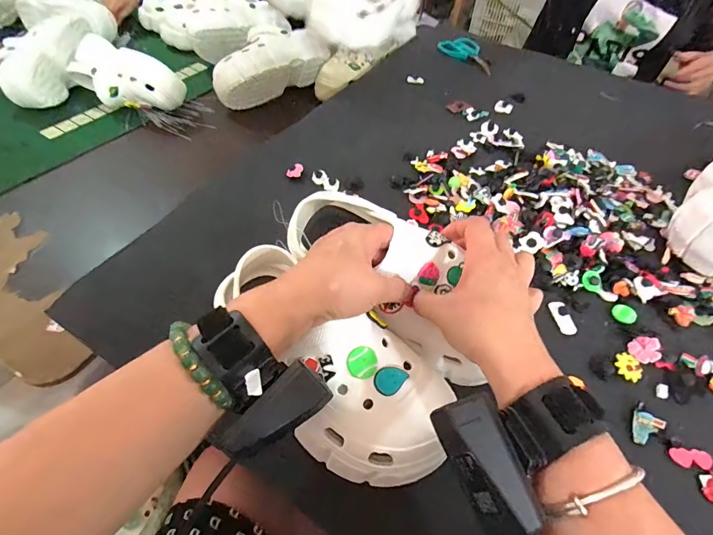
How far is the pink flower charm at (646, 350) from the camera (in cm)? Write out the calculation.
Edges: (626, 350), (661, 350)
Real size ≈ 3.6 cm
Size in the image = 661 − 626 = 35 px
Focal length ≈ 400 px
Depth = focal length × real size ÷ size in the image = 400 × 3.6 ÷ 35 = 41.1 cm
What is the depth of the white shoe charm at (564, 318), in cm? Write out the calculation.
Edges: (553, 301), (571, 335)
Real size ≈ 4.3 cm
Size in the image = √((571 − 553)² + (335 − 301)²) = 38 px
Depth = focal length × real size ÷ size in the image = 400 × 4.3 ÷ 38 = 45.3 cm
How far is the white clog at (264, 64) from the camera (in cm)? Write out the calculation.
Edges: (214, 91), (329, 46)
Real size ≈ 26.9 cm
Size in the image = √((329 − 214)² + (91 − 46)²) = 123 px
Depth = focal length × real size ÷ size in the image = 400 × 26.9 ÷ 123 = 87.5 cm
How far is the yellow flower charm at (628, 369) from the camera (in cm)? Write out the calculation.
Edges: (615, 356), (640, 378)
Real size ≈ 3.5 cm
Size in the image = √((640 − 615)² + (378 − 356)²) = 33 px
Depth = focal length × real size ÷ size in the image = 400 × 3.5 ÷ 33 = 42.4 cm
